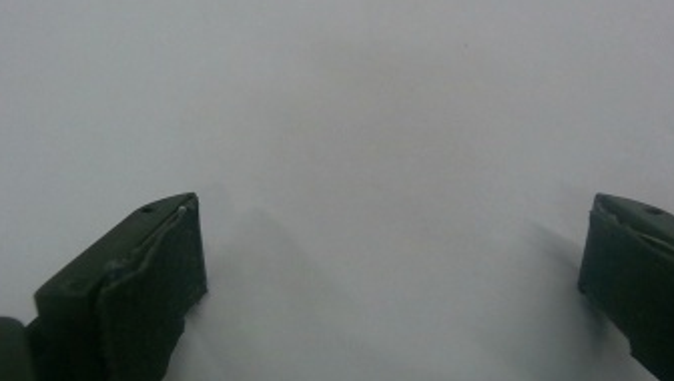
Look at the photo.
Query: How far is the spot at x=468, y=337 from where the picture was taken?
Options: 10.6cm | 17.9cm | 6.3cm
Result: 10.6cm
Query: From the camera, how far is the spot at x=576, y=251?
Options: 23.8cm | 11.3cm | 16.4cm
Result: 11.3cm
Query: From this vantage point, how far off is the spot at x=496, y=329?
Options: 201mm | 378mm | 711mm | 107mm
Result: 107mm
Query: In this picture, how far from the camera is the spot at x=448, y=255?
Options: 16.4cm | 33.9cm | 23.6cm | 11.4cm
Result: 11.4cm
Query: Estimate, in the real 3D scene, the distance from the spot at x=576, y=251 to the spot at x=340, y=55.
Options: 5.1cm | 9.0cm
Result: 9.0cm
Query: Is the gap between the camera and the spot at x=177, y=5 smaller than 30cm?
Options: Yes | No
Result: Yes
